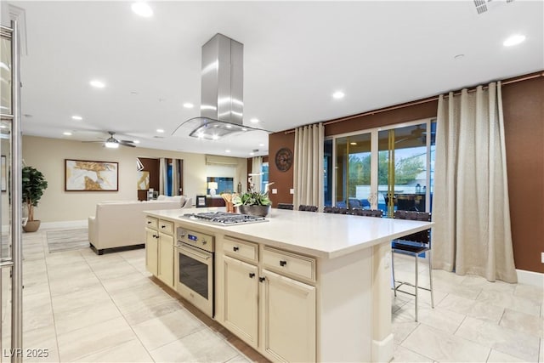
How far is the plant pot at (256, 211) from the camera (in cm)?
258.6
